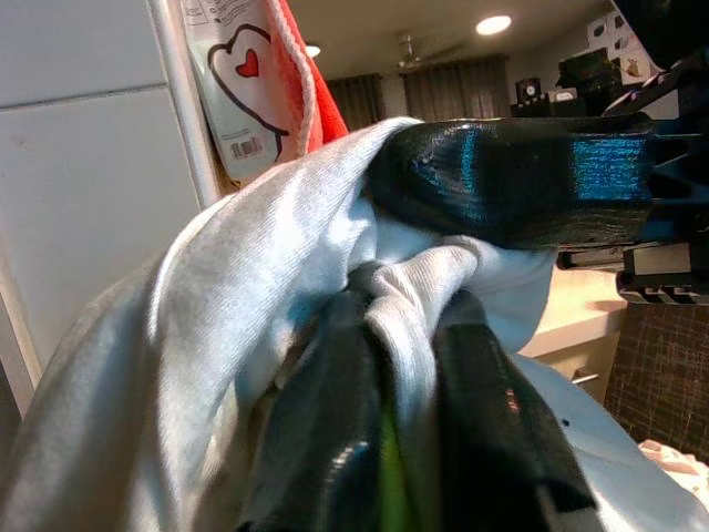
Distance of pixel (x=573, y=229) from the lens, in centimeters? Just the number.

8.7

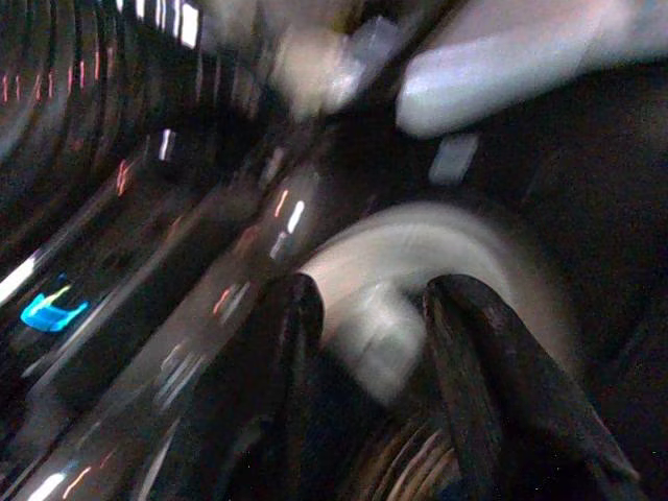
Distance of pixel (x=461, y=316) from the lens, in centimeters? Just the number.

8.1

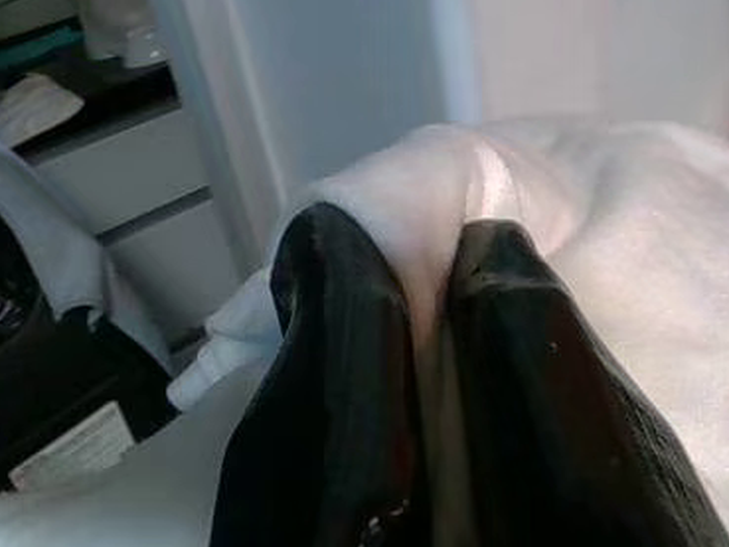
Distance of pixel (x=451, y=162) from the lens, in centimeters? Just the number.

10.2

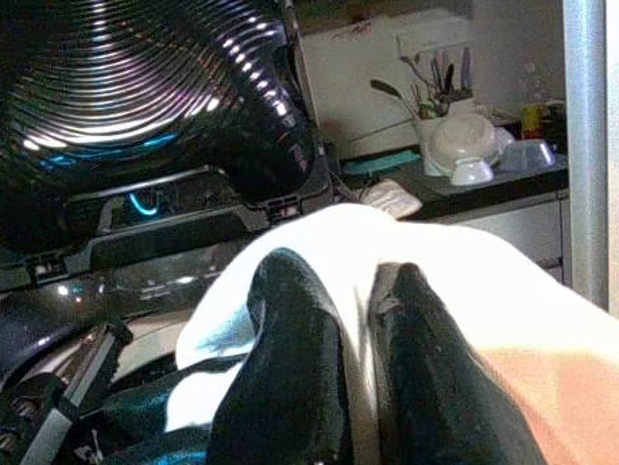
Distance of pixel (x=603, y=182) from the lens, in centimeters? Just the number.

33.1

